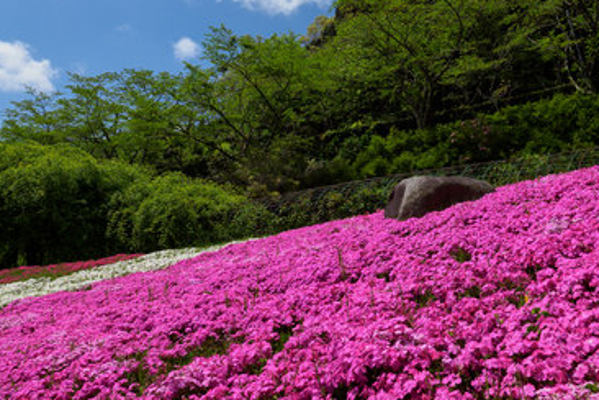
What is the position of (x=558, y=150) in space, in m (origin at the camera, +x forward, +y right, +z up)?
(12.38, 8.76, 1.68)

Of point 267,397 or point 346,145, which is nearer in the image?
point 267,397

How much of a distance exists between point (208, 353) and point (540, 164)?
959 cm

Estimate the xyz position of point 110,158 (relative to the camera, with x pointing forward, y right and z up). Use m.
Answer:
(30.90, -12.22, 3.24)

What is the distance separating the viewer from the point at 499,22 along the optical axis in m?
17.7

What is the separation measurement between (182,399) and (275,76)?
21.0 m

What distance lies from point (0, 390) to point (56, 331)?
5.92 ft

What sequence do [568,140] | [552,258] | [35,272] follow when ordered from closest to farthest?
[552,258], [568,140], [35,272]

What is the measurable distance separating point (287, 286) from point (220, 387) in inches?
96.3

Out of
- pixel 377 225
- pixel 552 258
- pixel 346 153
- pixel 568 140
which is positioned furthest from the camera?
pixel 346 153

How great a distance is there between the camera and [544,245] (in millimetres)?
4216

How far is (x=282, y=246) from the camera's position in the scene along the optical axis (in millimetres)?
9525

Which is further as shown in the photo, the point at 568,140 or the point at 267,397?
the point at 568,140

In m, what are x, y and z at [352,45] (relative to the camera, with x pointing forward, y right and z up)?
(20.04, 2.88, 7.98)

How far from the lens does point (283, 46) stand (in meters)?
22.1

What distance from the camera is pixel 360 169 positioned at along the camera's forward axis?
18139 mm

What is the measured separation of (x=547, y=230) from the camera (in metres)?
4.63

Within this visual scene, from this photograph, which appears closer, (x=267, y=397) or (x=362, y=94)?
(x=267, y=397)

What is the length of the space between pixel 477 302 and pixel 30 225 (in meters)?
21.7

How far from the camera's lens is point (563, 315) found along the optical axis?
3.02m

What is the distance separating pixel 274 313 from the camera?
516 cm

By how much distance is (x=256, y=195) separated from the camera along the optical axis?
20.8m

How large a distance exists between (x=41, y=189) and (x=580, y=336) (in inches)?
860
